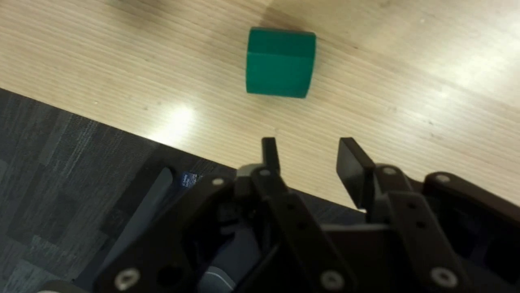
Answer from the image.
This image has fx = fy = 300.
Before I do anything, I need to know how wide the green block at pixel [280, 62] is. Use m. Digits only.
0.037

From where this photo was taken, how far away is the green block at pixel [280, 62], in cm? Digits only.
16.2

